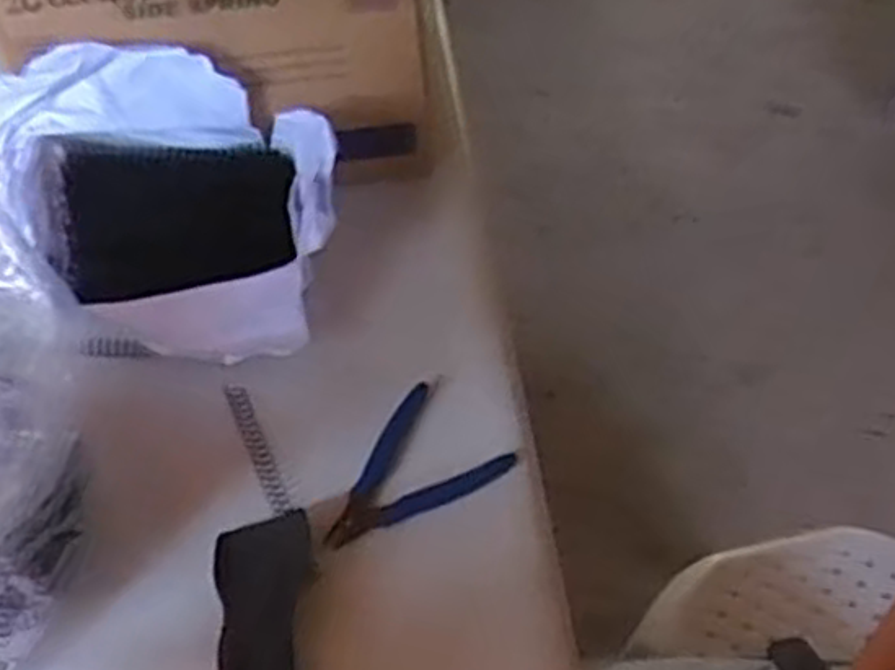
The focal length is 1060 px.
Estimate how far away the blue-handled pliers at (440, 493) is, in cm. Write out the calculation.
Edge pixels: (324, 542), (517, 454)
Actual size across the line of sight ≈ 13.3 cm
Apparent size = √((517 - 324)² + (542 - 454)²) = 212 px
Distance = focal length · actual size / apparent size = 1060 · 13.3 / 212 = 66.5 cm
